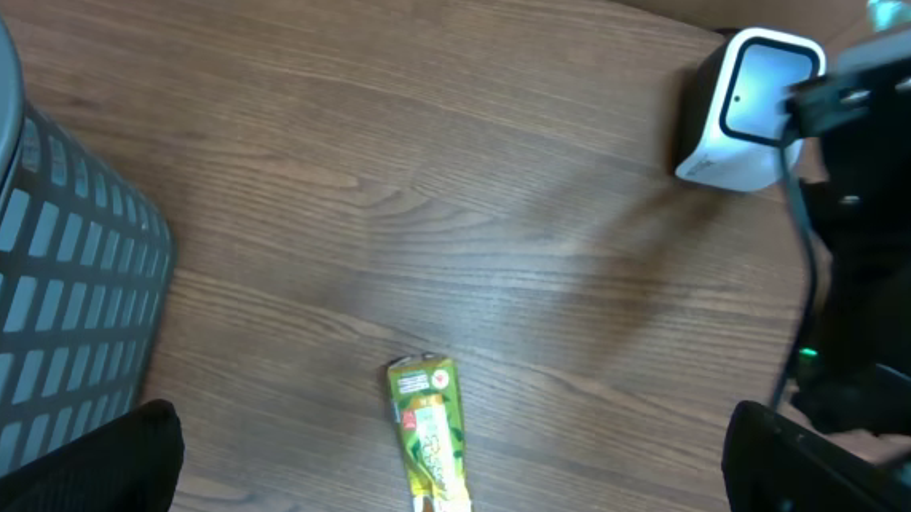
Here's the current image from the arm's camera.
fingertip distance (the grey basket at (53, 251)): 25 centimetres
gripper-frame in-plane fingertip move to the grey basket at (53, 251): left 19 centimetres and down 4 centimetres
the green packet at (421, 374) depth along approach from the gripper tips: 26 centimetres
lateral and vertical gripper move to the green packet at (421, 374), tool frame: left 2 centimetres and down 20 centimetres
